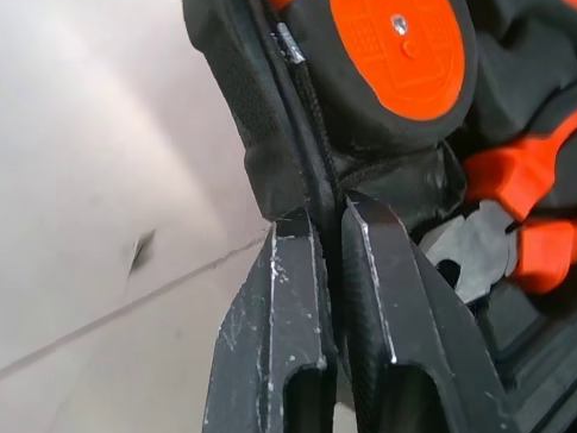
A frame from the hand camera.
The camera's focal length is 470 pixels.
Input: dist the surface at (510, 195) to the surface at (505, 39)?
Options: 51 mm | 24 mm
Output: 51 mm
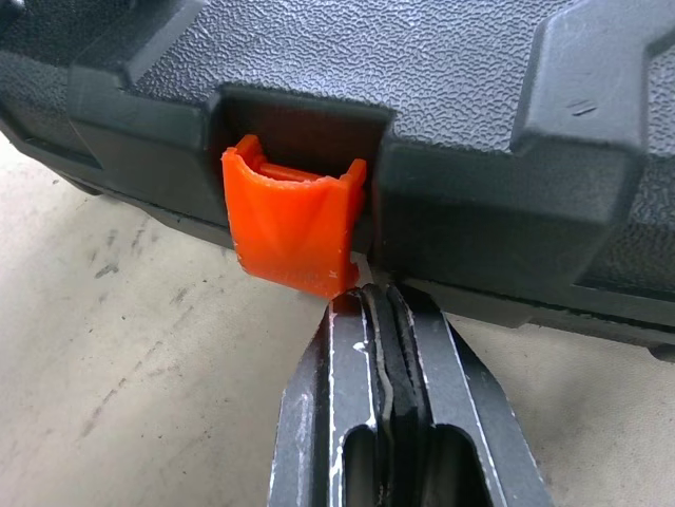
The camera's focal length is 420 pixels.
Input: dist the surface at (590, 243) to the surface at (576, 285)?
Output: 11 mm
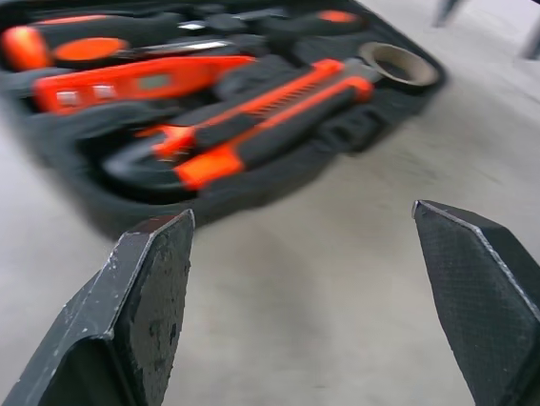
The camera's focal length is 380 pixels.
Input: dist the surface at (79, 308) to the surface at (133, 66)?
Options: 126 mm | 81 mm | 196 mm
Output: 126 mm
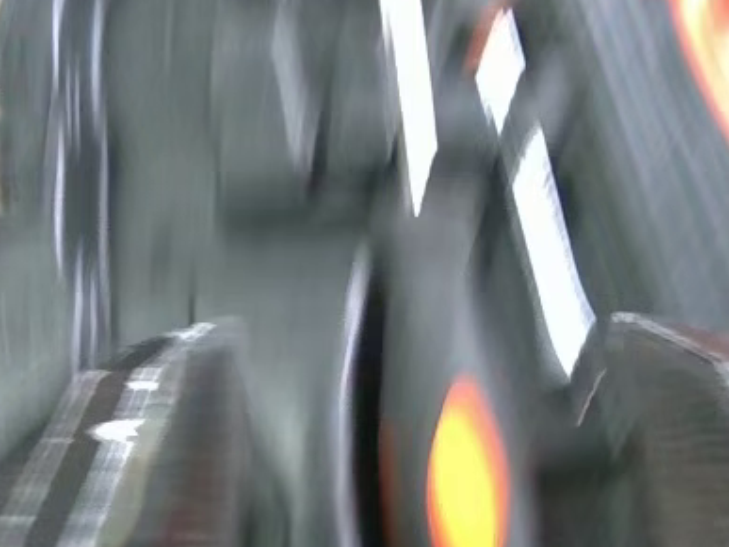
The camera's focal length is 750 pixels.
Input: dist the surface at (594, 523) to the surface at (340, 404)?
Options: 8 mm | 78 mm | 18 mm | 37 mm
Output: 37 mm
